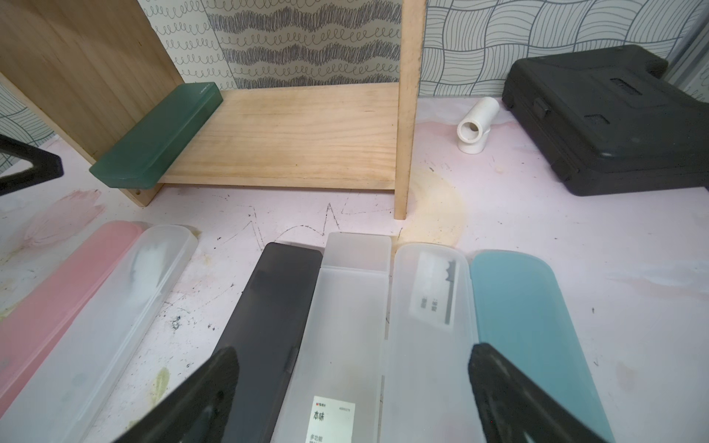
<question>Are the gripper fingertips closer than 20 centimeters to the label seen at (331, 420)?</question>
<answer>Yes</answer>
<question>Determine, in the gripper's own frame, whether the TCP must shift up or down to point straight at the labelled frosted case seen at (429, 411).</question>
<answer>Go down.</answer>
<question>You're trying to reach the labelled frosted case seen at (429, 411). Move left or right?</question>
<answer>Going by the photo, right.</answer>
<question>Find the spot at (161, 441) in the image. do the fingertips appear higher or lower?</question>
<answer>In the image, the fingertips appear higher than the spot at (161, 441).</answer>
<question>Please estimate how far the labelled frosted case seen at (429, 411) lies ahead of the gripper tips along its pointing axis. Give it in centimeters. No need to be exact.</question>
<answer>Approx. 4 centimeters.</answer>
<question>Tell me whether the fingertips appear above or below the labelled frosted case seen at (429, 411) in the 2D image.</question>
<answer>In the 2D image, the fingertips are above the labelled frosted case seen at (429, 411).</answer>
